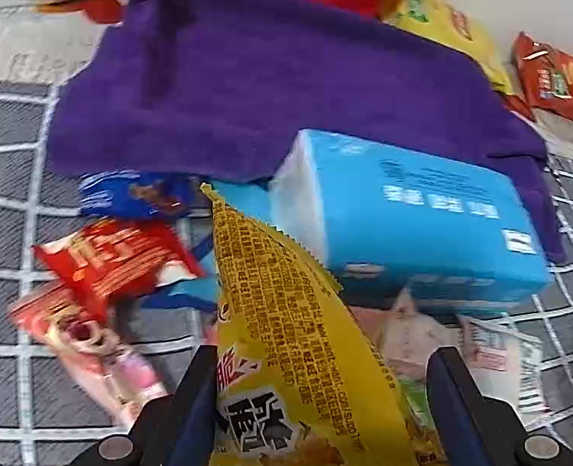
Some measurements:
Is the yellow snack bag seen at (290, 357) nearer than 0.2 meters to the camera or not?
A. No
B. Yes
B. Yes
I need the actual distance from point (379, 247) to the red candy pack seen at (114, 265), not the on-screen one.
A. 0.121 meters
B. 0.067 meters
A. 0.121 meters
Estimate how far from the lens point (104, 330) is.
A. 0.385 meters
B. 1.626 meters
C. 0.187 meters
D. 0.791 meters
C. 0.187 meters
For point (243, 108) and the red candy pack seen at (114, 265), whose distance to the camera is larger?
A. the red candy pack seen at (114, 265)
B. point (243, 108)
B. point (243, 108)
Please determine whether point (453, 115) is closer to the camera than point (379, 247).
A. No
B. Yes
A. No
